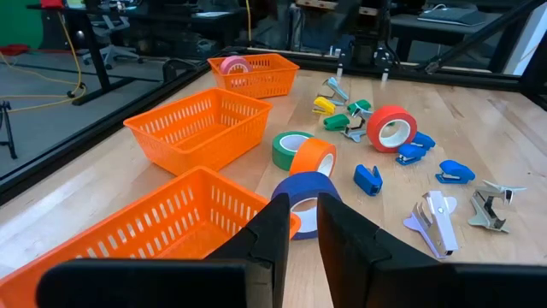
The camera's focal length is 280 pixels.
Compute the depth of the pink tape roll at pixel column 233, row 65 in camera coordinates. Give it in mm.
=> 531 millimetres
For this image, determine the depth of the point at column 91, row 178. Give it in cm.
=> 32.1 centimetres
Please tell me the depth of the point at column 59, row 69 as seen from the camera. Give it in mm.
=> 3231 millimetres
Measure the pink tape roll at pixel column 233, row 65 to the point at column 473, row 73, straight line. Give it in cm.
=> 57.7 centimetres
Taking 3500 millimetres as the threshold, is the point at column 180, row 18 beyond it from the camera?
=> no
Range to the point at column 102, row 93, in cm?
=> 267.6 centimetres
